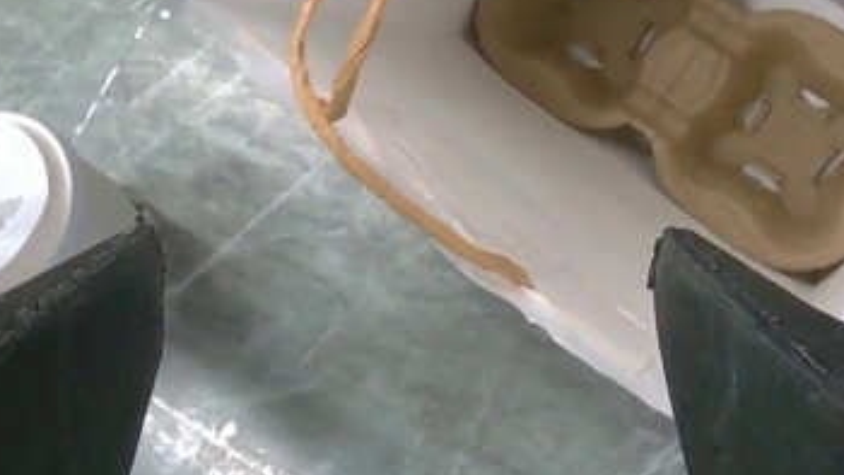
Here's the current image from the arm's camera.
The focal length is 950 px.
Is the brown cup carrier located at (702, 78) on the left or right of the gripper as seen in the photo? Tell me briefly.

Easy: right.

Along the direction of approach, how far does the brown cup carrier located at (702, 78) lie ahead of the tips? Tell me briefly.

That'd be 0.222 m.

